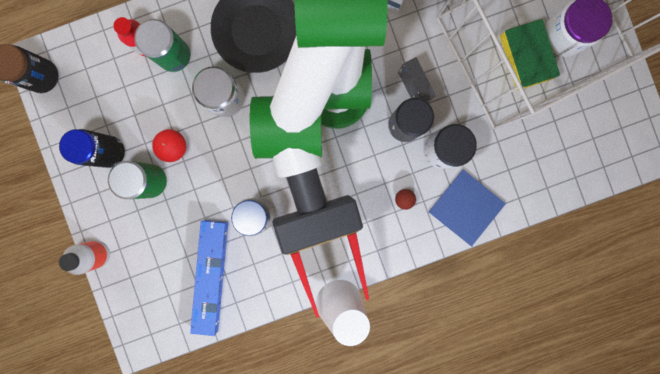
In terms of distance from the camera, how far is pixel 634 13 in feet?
5.998

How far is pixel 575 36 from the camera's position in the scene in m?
0.924

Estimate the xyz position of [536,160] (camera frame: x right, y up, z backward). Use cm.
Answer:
(39.8, 5.2, -102.3)

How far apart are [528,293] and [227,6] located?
1391 mm

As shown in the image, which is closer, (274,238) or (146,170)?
(146,170)

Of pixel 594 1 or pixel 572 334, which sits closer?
pixel 594 1

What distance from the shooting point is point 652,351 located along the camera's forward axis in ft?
5.989

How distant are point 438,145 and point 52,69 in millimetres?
727

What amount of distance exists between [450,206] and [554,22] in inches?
15.09

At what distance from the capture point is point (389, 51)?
102.3cm

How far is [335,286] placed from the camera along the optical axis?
0.905 m

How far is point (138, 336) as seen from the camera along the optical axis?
1022mm

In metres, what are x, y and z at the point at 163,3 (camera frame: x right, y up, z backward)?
(-0.320, 0.353, -1.023)

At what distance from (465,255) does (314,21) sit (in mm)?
1383

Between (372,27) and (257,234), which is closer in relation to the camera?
(372,27)

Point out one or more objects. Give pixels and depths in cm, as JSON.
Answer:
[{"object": "ball", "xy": [405, 199], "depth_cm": 98.3}, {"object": "bottle", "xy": [85, 257], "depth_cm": 93.3}]

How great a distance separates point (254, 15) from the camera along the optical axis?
3.344 feet

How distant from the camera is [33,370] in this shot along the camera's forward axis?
1825mm
